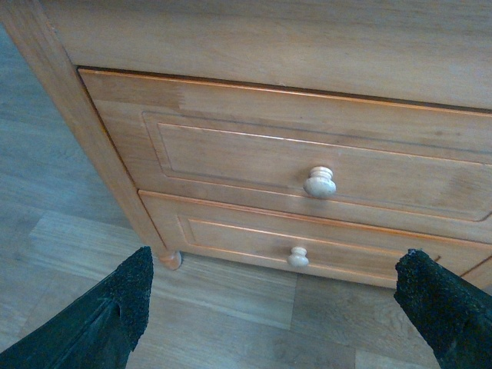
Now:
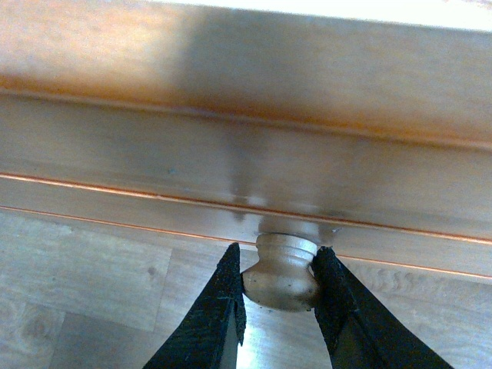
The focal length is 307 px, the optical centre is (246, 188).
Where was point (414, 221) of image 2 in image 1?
out of view
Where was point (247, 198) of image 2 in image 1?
out of view
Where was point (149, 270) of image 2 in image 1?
out of view
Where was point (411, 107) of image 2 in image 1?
out of view
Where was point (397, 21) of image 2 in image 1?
out of view
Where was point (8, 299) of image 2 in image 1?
out of view
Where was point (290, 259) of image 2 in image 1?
out of view
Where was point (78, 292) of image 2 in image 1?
out of view
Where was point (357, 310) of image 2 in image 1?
on the gripper
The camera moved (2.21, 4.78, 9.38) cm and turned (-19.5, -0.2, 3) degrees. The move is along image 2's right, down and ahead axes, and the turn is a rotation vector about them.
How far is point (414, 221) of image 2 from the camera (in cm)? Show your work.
In image 1: out of view, so can't triangulate
Estimated depth ≈ 7.0 cm
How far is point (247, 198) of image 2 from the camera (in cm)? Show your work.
In image 1: out of view, so can't triangulate
Estimated depth ≈ 7.2 cm
